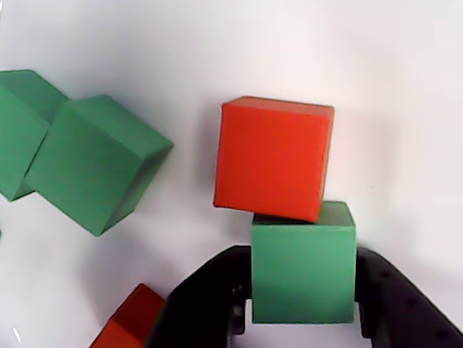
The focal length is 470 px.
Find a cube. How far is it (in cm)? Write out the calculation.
Pixel: (302, 261)
Endpoints: (252, 262), (355, 262)
Apparent size = 355 - 252 = 103 px
Real size ≈ 1.9 cm
Distance = focal length × real size / apparent size = 470 × 1.9 / 103 = 8.7 cm
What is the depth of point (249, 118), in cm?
8.6
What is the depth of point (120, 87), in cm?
10.5
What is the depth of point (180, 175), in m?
0.107
